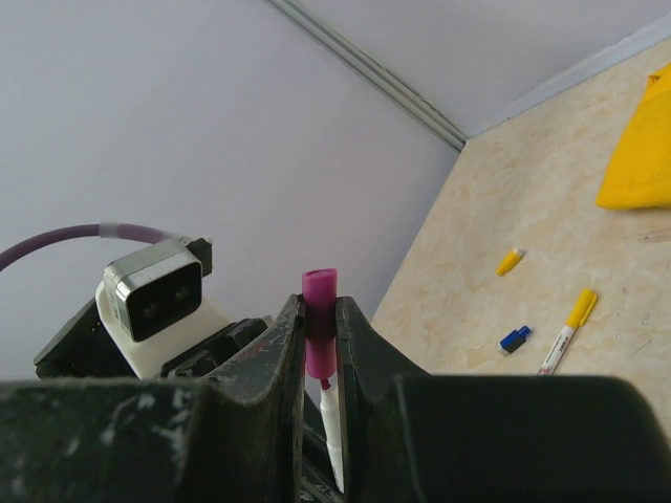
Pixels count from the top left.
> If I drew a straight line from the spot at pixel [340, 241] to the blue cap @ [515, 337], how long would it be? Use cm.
about 47.0 centimetres
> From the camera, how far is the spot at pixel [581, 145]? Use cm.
about 53.4 centimetres
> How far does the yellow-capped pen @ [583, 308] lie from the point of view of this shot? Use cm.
about 38.1 centimetres
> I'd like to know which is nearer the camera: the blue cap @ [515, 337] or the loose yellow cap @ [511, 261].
the blue cap
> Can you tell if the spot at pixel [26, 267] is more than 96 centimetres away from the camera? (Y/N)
N
